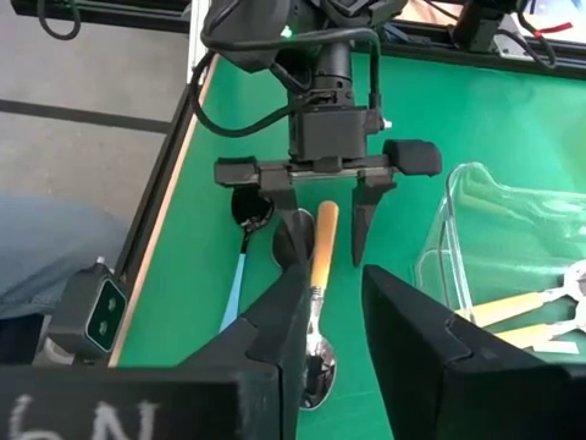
[request] I want to know how far the spot at <149, 246> is from the camera.
A. 35.2 centimeters
B. 73.7 centimeters
C. 154.3 centimeters
[reply] A. 35.2 centimeters
[request] Ranking the spot at <75, 58> and the spot at <482, 284> by distance from the camera, which comes out farther?
A. the spot at <75, 58>
B. the spot at <482, 284>
[reply] A. the spot at <75, 58>
[request] Depth to the spot at <451, 136>, please.
A. 28.7 centimeters
B. 46.7 centimeters
C. 76.0 centimeters
[reply] B. 46.7 centimeters
[request] How far is it from the spot at <482, 284> over to the spot at <149, 246>?
A. 20.2 centimeters
B. 29.8 centimeters
[reply] B. 29.8 centimeters
[request] how far apart the spot at <37, 113> and the spot at <75, 58>
A. 17.8 centimeters
B. 75.9 centimeters
C. 36.8 centimeters
D. 8.6 centimeters
[reply] C. 36.8 centimeters
[request] At what distance from the camera does the spot at <512, 89> appear?
A. 97.5 centimeters
B. 29.0 centimeters
C. 53.2 centimeters
[reply] C. 53.2 centimeters
[request] Work out how far the spot at <37, 113> is from the camera's viewpoint.
A. 69.5 centimeters
B. 152.7 centimeters
[reply] B. 152.7 centimeters
[request] Not the pixel distance, the real one: how far is the spot at <451, 136> from the spot at <512, 89>?
A. 7.0 centimeters
B. 3.3 centimeters
C. 32.6 centimeters
D. 15.2 centimeters
[reply] D. 15.2 centimeters
